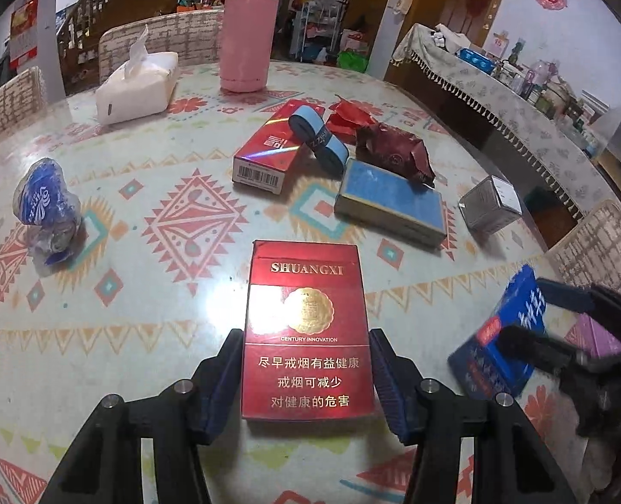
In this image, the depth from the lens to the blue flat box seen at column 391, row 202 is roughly 18 centimeters.
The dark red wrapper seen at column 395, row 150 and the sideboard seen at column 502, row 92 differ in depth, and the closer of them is the dark red wrapper.
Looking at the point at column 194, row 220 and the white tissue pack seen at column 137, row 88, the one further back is the white tissue pack seen at column 137, row 88.
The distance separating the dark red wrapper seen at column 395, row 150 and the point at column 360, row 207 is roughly 6 centimeters.
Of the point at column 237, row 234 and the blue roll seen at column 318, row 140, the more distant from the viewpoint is the blue roll seen at column 318, row 140.
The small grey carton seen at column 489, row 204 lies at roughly 19 centimeters from the camera.
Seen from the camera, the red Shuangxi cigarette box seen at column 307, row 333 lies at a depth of 11 centimeters.
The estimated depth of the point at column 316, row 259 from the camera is 13 centimeters.
